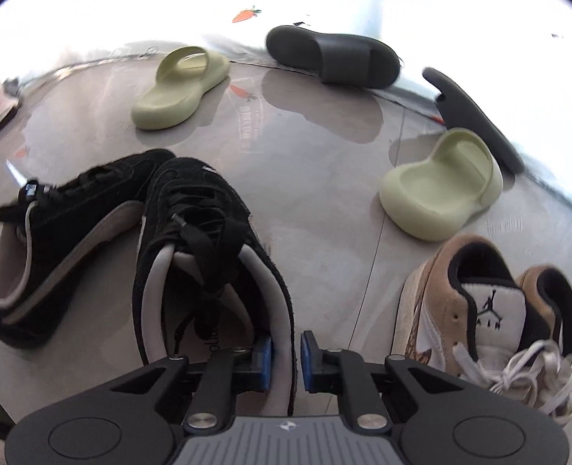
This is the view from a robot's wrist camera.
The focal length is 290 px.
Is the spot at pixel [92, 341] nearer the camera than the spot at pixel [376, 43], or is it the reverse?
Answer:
spot at pixel [92, 341]
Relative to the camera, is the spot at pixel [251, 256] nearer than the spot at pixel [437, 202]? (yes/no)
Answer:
Yes
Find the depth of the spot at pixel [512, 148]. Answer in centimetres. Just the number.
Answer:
39.2
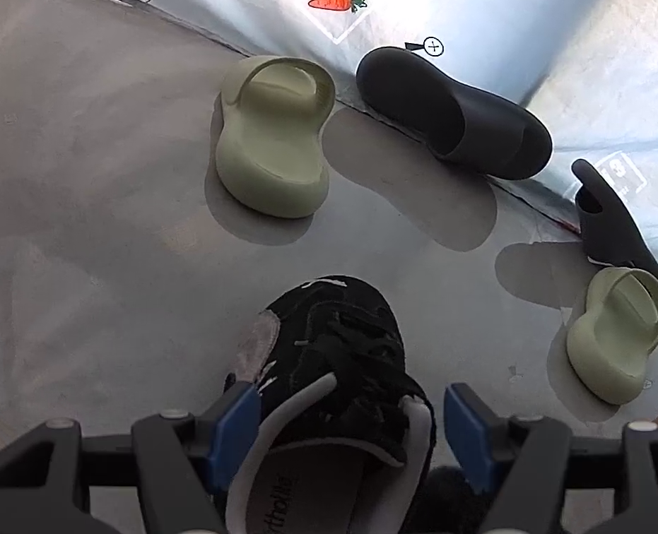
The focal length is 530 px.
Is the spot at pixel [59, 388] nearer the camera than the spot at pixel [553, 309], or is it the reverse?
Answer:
spot at pixel [59, 388]
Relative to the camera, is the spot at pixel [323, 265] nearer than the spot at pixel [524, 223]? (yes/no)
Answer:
Yes
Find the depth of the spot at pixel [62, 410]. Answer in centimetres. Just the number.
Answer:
23.2
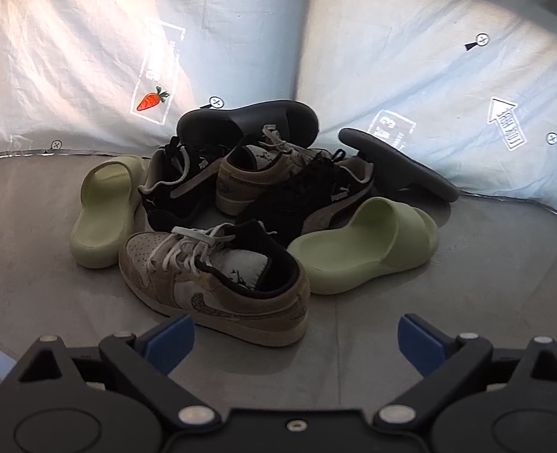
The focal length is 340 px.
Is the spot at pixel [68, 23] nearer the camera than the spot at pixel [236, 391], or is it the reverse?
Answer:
spot at pixel [236, 391]
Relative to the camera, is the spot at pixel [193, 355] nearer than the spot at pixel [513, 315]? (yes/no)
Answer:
Yes
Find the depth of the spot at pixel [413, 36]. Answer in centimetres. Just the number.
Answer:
49.5
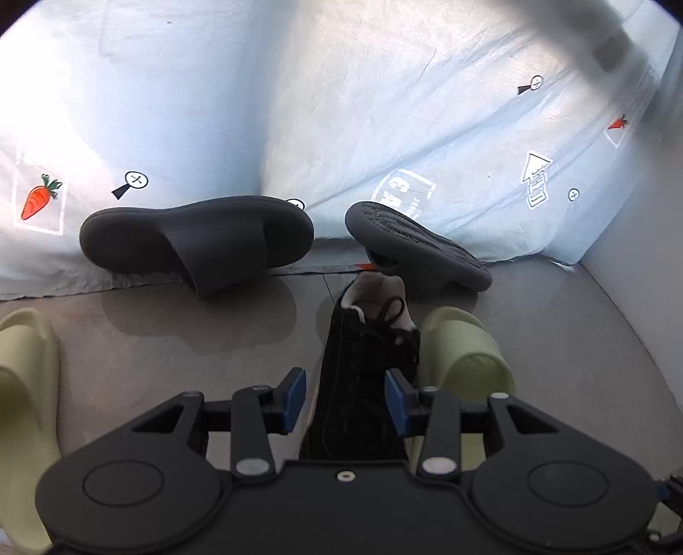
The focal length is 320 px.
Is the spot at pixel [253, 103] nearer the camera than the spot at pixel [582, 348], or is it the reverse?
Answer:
spot at pixel [253, 103]
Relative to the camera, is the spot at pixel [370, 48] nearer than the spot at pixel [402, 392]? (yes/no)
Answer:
No
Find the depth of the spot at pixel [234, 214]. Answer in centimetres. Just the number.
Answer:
27.6
